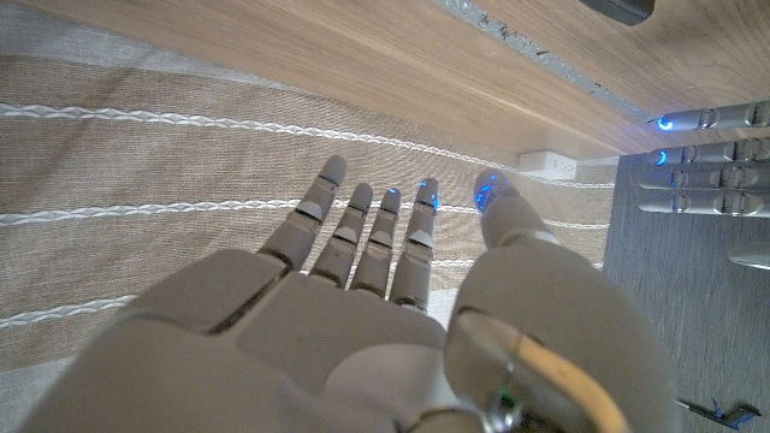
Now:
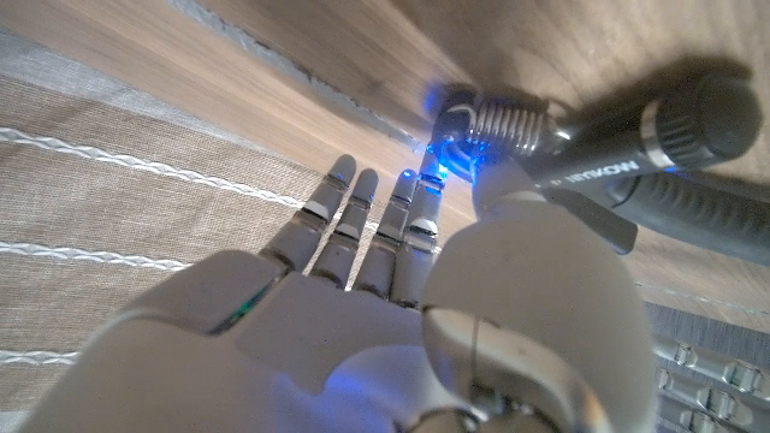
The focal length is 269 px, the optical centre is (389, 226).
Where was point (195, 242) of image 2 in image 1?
[246, 182]
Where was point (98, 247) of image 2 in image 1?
[171, 199]
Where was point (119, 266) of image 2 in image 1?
[192, 213]
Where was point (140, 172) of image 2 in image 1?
[184, 127]
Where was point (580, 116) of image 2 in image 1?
out of view
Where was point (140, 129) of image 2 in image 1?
[174, 87]
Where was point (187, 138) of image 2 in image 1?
[214, 88]
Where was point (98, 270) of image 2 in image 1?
[177, 219]
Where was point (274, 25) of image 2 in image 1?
out of view
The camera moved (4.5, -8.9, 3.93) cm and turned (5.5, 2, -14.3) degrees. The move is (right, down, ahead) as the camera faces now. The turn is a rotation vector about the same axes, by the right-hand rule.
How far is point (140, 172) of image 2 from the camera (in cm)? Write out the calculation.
Same point in image 1: (184, 127)
Lens distortion: small, but non-square pixels can throw off triangulation
Depth by eye ≈ 30.8 cm
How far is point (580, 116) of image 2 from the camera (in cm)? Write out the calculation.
Same point in image 1: out of view, so can't triangulate
Depth by eye ≈ 10.1 cm
